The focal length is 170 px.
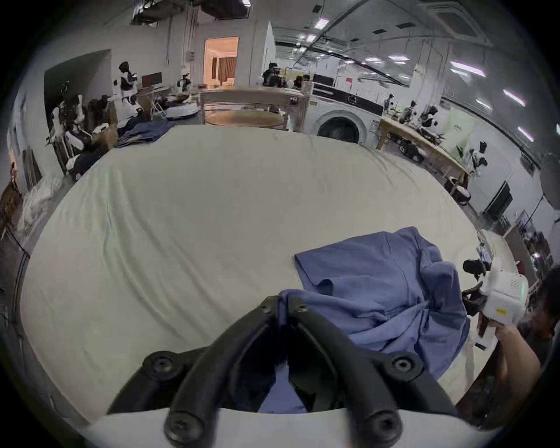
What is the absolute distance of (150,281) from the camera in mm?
195

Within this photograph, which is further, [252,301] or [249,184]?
[249,184]

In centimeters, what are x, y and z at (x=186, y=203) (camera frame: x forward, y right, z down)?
(31.4, -19.9, -4.4)

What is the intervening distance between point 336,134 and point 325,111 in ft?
0.696

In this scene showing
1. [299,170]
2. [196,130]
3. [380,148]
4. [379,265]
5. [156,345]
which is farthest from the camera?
[380,148]

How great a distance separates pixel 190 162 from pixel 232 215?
265 millimetres

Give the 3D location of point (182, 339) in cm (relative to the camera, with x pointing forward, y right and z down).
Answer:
(15.8, -12.7, 14.9)

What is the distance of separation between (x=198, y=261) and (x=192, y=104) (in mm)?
3884

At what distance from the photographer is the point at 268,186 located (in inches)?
15.35

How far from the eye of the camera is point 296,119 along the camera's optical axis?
1.167m

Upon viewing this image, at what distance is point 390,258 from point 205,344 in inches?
13.16

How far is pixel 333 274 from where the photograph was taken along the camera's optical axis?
0.806ft

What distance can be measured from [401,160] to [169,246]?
1.163 metres

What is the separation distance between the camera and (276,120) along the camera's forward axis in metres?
1.343

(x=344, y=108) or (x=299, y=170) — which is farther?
(x=344, y=108)

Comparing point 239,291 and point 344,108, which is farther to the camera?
point 344,108

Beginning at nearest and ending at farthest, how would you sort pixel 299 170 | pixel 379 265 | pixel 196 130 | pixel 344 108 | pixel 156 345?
pixel 156 345 < pixel 379 265 < pixel 299 170 < pixel 196 130 < pixel 344 108

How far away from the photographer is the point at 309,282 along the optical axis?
24.2 cm

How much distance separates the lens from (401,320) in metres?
0.158

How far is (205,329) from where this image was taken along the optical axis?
0.175 metres

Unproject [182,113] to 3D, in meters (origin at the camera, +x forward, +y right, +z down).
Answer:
(2.414, -1.916, -2.191)

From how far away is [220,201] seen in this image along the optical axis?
333 mm

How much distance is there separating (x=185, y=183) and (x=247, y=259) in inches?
10.16
